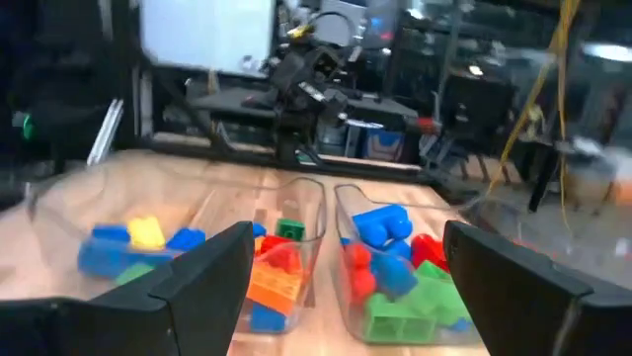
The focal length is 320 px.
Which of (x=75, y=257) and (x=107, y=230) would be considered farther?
(x=75, y=257)

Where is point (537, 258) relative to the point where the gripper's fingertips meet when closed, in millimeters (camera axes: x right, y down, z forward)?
(41, 0, -33)

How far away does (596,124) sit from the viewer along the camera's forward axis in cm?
251.1

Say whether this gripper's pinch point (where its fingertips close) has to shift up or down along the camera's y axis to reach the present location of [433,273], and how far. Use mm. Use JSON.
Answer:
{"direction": "down", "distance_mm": 69}

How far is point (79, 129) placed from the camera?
0.71m

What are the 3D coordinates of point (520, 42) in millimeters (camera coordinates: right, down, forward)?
(1622, -1118, 2589)

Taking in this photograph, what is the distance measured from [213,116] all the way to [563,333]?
3.852 feet

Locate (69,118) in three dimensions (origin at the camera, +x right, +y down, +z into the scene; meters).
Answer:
(-0.556, -0.135, 0.701)

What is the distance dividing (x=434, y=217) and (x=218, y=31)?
10.389 ft

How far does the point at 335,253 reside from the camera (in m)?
0.46

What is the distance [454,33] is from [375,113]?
1.87 m

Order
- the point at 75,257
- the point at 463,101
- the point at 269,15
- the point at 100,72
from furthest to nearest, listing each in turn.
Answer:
the point at 269,15 → the point at 463,101 → the point at 100,72 → the point at 75,257

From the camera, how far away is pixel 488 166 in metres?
2.69

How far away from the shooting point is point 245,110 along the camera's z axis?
3.661 feet

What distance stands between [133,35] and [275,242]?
0.57 meters

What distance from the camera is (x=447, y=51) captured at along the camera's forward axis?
8.261 feet

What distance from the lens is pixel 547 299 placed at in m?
0.06

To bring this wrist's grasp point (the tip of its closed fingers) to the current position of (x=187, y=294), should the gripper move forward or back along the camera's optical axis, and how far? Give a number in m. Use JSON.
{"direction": "back", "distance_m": 0.045}

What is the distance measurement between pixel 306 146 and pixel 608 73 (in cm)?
285.5

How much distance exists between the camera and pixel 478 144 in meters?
2.20

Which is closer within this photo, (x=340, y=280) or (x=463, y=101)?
(x=340, y=280)

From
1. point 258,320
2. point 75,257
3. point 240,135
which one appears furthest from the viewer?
point 240,135

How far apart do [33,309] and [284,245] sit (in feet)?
0.95

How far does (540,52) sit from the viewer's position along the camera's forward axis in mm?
2594

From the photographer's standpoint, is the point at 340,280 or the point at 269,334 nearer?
the point at 269,334

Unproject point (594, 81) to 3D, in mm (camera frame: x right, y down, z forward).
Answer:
(2108, -755, 2453)

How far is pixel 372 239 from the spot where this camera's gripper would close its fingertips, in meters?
0.28
